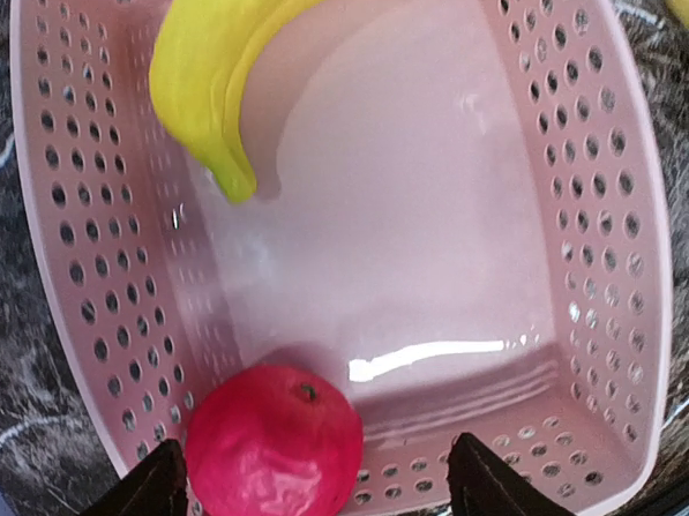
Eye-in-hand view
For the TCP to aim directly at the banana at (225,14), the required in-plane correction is 3 cm to the left and 11 cm up.
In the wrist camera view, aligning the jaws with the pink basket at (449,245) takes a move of 6 cm to the right and 2 cm up.
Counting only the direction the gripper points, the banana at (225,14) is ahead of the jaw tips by 7 cm.
